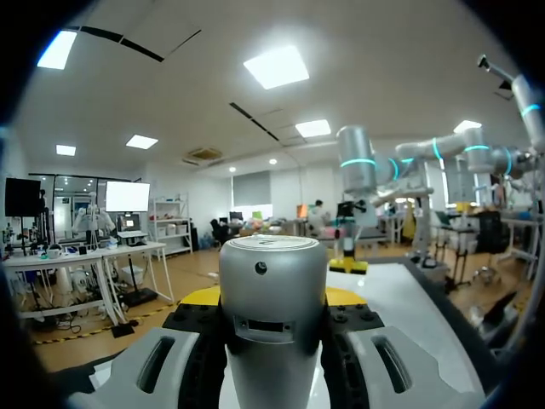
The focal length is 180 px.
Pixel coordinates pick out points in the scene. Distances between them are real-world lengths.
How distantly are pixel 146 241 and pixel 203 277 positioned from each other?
4.319 feet

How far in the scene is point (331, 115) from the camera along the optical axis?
108.04 inches

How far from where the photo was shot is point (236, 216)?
20.019 feet

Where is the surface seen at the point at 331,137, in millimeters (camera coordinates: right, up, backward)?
(1241, 1646, -3704)

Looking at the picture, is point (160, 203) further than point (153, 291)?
Yes

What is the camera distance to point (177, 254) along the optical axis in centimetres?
429.5

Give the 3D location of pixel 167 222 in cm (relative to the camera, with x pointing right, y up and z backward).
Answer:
(-302.7, -33.7, -434.7)

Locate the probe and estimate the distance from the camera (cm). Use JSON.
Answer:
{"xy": [272, 282], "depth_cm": 6.8}

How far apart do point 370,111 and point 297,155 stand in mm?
2418

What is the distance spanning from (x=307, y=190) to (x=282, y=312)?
546.6 centimetres

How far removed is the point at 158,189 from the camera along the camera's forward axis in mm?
4215

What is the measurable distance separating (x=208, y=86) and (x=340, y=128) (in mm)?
2595

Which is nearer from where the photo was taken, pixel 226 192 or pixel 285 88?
pixel 285 88

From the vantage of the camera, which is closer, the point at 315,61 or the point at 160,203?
the point at 315,61

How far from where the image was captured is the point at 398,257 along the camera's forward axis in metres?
0.74

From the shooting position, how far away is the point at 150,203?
3.95 m

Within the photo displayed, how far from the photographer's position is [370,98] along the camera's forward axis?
2.09 metres

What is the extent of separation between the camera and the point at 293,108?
100.14 inches
